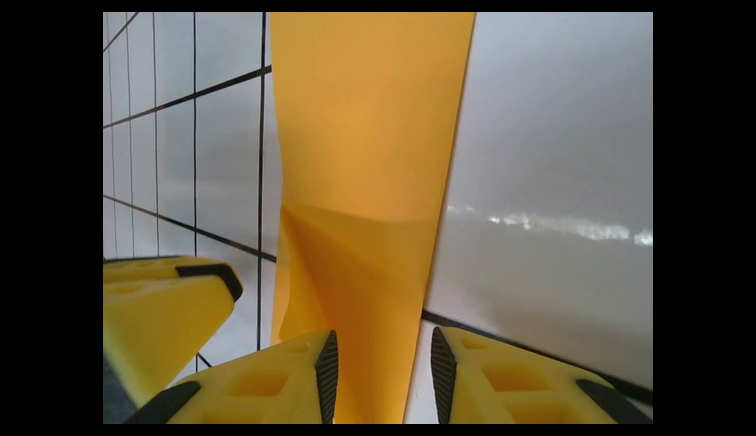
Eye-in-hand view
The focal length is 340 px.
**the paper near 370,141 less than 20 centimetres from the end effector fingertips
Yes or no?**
Yes

